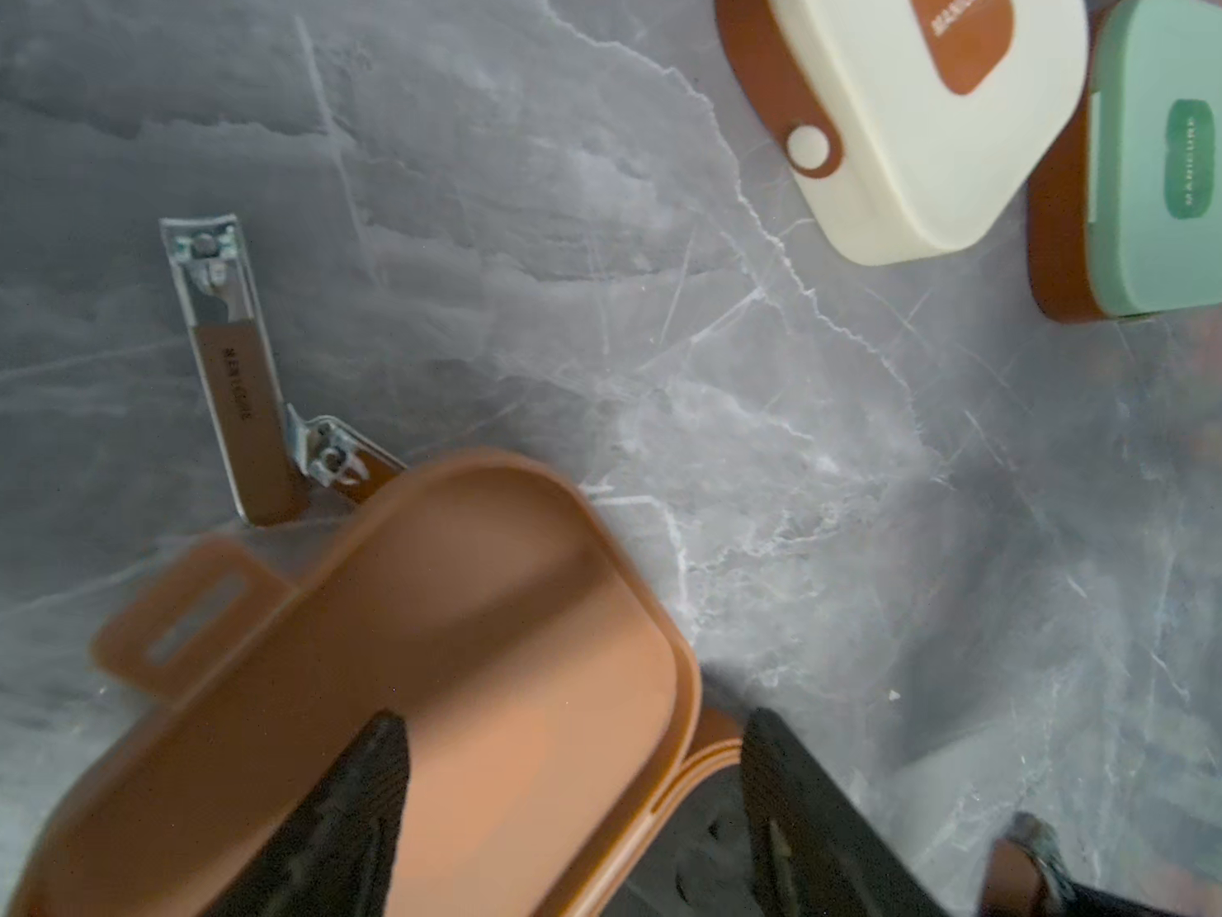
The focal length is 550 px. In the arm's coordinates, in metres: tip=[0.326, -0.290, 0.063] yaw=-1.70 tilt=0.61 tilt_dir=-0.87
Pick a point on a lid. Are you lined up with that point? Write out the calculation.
Lid: at (1175, 65)
Spot straight below the gripper: (521, 659)
Error right in the image ≈ 0.243 m
Error up in the image ≈ 0.171 m
Image right, in the arm's axes = (cos(yaw), sin(yaw)) = (cos(-1.70), sin(-1.70)) = (-0.129, -0.992)
Image up, in the arm's axes = (-sin(yaw), cos(yaw)) = (0.992, -0.129)
Move = error right * image right + error up * image up = 0.243 * (-0.129, -0.992) + 0.171 * (0.992, -0.129) = (0.138, -0.263) m
Goal = tip + move = (0.326, -0.290) + (0.138, -0.263) = (0.464, -0.553) m
Length of the move = sqrt(0.138^2 + (-0.263)^2) = 0.297 m
Lined up (within 0.02 m)? 0.297 >= 0.02, so no
